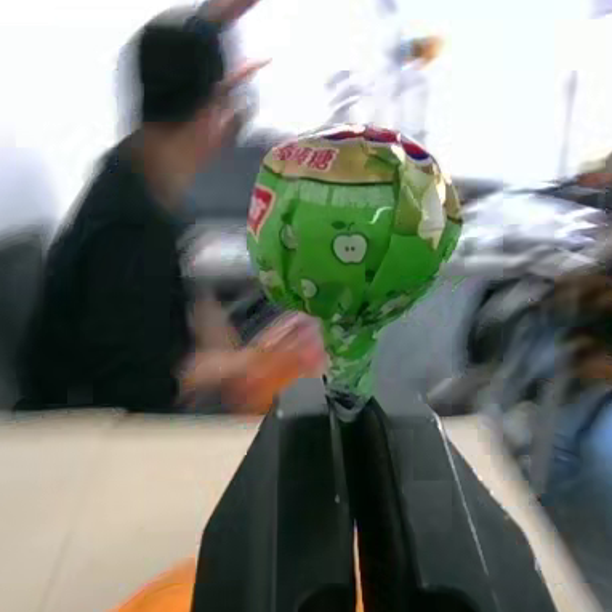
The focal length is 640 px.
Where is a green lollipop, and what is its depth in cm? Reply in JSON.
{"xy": [353, 215], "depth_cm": 8.0}
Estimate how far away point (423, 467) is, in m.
0.07
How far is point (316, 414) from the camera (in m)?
0.08
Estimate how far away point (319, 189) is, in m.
0.08
